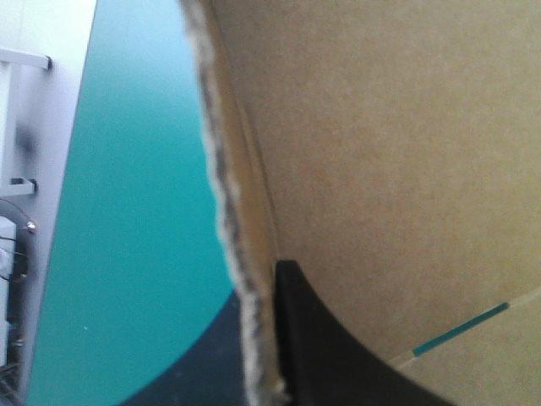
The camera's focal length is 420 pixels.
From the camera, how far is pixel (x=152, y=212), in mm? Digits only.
412
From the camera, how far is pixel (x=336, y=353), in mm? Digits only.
73
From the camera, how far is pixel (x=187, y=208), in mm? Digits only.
386
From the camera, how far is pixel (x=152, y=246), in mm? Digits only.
415
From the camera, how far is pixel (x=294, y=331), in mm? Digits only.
80
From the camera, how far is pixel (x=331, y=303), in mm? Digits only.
155
